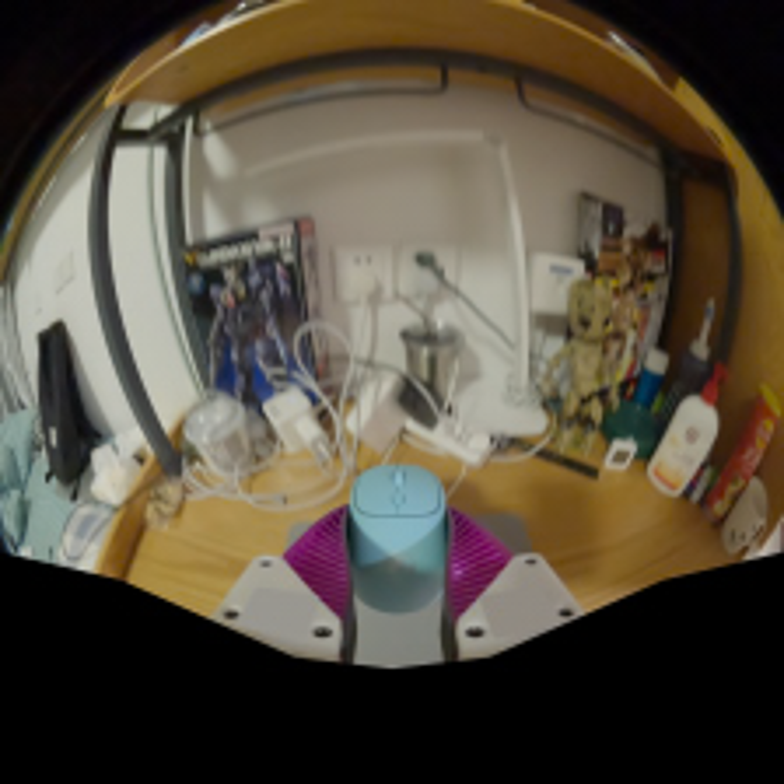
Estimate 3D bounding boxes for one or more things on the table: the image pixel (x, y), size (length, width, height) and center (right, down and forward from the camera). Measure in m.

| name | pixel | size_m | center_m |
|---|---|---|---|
| white power strip | [453, 439] | [0.114, 0.037, 0.041] | [0.075, 0.067, 0.400] |

